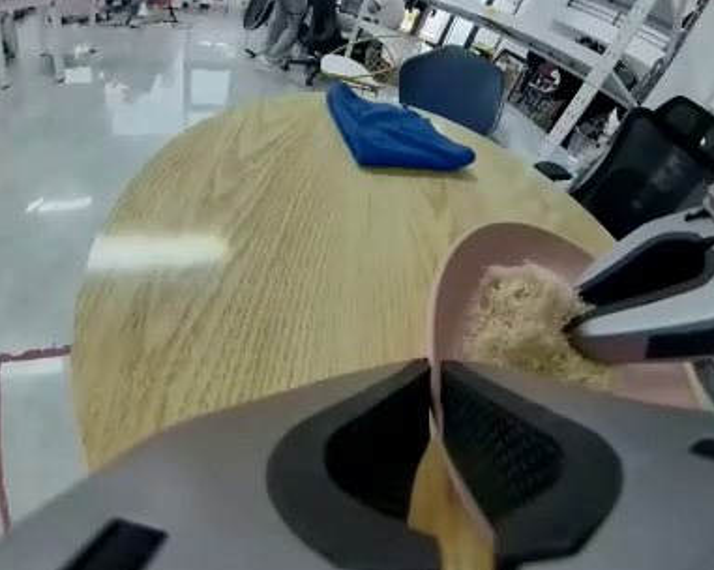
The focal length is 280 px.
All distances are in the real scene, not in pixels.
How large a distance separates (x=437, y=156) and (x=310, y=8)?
259.9cm

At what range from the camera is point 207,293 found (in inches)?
5.51

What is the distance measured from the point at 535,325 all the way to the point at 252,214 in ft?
0.563

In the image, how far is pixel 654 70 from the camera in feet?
1.784

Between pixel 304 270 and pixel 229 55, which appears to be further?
pixel 229 55

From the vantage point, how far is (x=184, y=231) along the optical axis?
6.10 inches

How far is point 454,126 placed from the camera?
1.278ft

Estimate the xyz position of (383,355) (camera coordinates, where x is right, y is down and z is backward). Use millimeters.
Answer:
(12, 36, -146)

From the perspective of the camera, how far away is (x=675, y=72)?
45.2cm

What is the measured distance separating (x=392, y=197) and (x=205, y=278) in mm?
150

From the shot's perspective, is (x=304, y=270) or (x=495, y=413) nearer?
(x=495, y=413)

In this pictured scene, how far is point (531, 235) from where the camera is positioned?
16.6cm

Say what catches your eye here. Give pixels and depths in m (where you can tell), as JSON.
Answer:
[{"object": "sponge", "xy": [518, 317], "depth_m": 0.125}, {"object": "round wooden table", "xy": [246, 248], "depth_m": 0.161}, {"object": "pink plate", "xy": [475, 265]}]

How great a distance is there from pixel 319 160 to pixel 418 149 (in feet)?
0.362

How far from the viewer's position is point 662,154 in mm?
577

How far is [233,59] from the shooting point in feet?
6.991

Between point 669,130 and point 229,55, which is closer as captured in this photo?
point 669,130

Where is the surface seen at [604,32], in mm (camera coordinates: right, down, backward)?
(3566, -3720, -2101)
